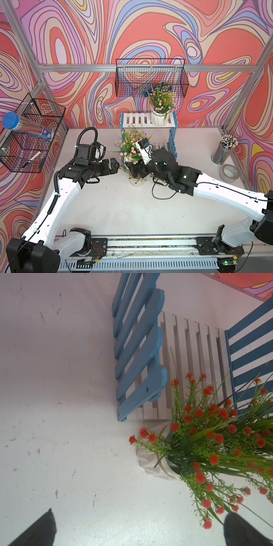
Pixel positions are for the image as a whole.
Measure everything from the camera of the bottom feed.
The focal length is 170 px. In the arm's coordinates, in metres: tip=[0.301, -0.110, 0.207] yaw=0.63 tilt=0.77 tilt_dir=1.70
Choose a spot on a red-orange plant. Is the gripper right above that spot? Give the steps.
Red-orange plant: pixel (211, 443)
Going straight down, the gripper lands at: (84, 482)
Offset right in the image ~ 0.112 m
Offset up in the image ~ 0.048 m
Image right, in the arm's axes = (cos(yaw), sin(yaw)) = (cos(0.63), sin(0.63)) = (0.808, 0.589)
Image up, in the arm's axes = (-sin(yaw), cos(yaw)) = (-0.589, 0.808)
Move = offset right * image right + offset up * image up = 0.112 * (0.808, 0.589) + 0.048 * (-0.589, 0.808) = (0.062, 0.105) m
New position = tip + move = (0.301, -0.110) + (0.062, 0.105) = (0.363, -0.005) m
Distance to move = sqrt(0.062**2 + 0.105**2) = 0.122 m
Lined up (within 0.02 m)? 0.122 >= 0.02, so no
